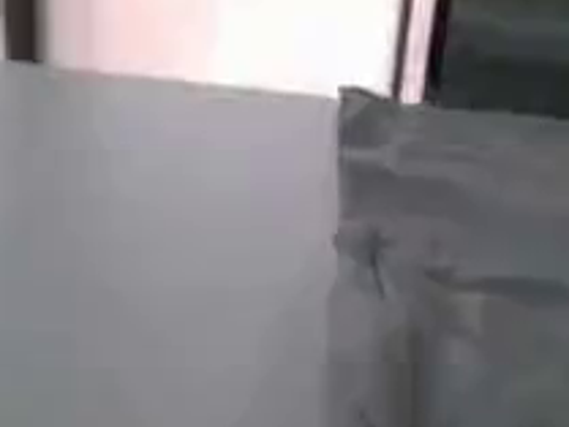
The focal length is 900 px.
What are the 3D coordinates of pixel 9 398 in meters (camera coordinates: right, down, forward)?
(-0.074, 0.051, 0.247)

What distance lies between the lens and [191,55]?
1671mm

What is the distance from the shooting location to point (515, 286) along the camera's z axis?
12.53 inches

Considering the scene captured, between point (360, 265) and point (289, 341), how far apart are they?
0.176 ft

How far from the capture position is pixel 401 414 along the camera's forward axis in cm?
23.0

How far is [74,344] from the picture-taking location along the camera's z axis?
0.897 feet

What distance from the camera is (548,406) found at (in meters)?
0.241

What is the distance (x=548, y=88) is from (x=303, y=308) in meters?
1.173

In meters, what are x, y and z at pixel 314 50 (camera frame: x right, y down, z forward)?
(0.057, -0.290, 1.631)

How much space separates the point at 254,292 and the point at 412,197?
110 mm

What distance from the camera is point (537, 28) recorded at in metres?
1.003

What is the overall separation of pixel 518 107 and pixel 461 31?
436 mm

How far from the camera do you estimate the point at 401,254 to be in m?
0.336

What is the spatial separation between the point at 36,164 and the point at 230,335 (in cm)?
15.6

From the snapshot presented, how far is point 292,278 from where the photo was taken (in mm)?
320

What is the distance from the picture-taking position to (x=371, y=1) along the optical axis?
157.8cm

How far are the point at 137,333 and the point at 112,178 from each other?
12.4 centimetres

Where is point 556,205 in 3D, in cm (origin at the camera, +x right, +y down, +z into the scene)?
(12.2, -0.3, 39.4)
